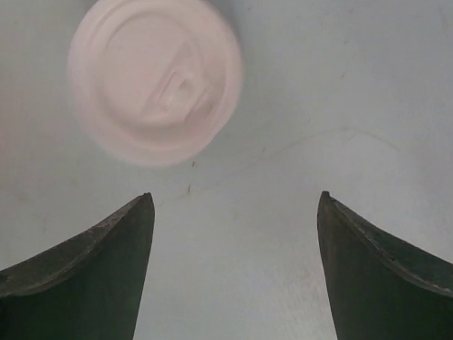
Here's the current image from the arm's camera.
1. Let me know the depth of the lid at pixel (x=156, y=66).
22.0 centimeters.
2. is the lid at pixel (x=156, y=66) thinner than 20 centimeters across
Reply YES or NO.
YES.
